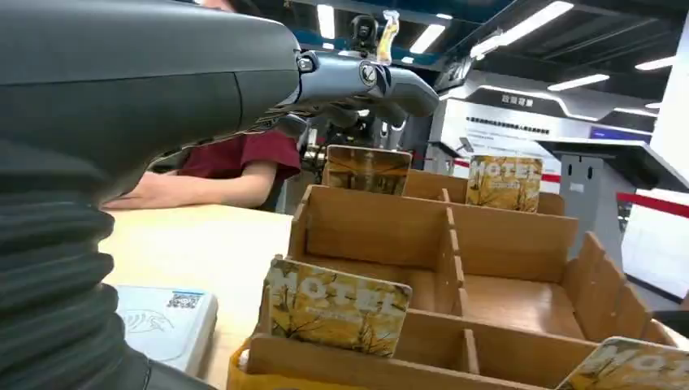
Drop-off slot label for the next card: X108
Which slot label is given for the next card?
Slot X108
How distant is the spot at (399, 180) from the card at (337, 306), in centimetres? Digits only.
11.8
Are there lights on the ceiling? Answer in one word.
Yes
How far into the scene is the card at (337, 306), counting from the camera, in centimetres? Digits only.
13.3
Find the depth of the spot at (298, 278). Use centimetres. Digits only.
13.0
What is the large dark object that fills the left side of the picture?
It is a dark robot arm with a ribbed lower section.
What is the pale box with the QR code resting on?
It is resting on the light wooden table.
